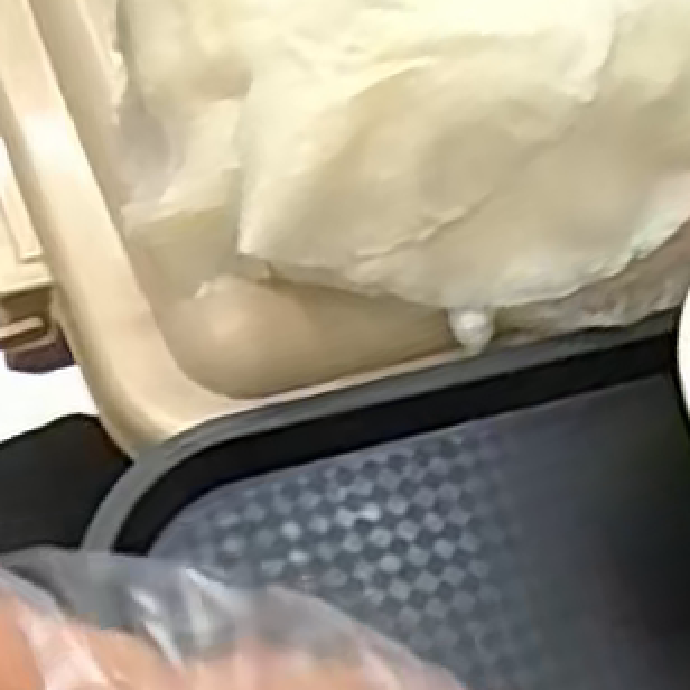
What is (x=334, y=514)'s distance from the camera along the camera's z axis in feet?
1.644

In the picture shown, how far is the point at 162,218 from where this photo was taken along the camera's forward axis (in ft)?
1.663

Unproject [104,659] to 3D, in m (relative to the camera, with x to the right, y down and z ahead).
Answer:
(-0.064, 0.083, 0.389)

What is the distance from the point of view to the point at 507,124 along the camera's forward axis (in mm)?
499

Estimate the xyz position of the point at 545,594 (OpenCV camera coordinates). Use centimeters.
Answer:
(6.7, 8.4, 50.2)

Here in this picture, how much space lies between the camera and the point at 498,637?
0.495 metres

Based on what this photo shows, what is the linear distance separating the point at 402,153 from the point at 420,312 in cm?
6.2

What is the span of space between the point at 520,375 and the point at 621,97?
104 millimetres

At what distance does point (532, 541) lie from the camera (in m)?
0.509

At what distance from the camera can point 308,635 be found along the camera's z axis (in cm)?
42.9

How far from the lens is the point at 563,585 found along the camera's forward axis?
503mm

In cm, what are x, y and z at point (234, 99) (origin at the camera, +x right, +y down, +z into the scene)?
(-3.9, -8.7, 51.4)

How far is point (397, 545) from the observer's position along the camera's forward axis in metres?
0.501

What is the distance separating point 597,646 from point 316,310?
0.150m

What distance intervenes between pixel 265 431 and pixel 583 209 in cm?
13.6

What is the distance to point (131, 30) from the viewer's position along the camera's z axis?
54.2cm

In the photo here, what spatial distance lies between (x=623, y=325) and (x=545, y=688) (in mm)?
132

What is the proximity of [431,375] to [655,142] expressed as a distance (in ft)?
0.372
